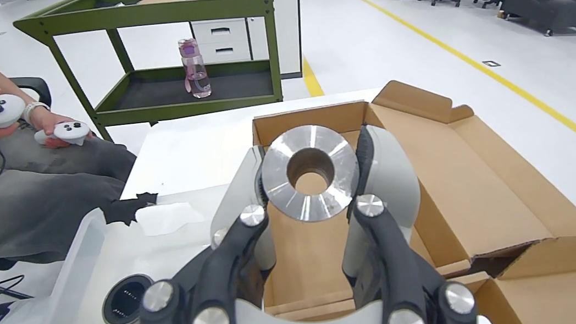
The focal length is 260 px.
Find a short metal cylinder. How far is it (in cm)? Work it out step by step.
Position in the image: (316, 149)
Edges: (261, 173), (358, 173)
Span in pixels = 358 − 261 = 97 px
Actual span ≈ 4.0 cm
Distance = focal length × actual span / span in pixels = 260 × 4.0 / 97 = 10.7 cm
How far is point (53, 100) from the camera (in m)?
1.824
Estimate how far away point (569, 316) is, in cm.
23.4
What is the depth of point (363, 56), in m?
2.263
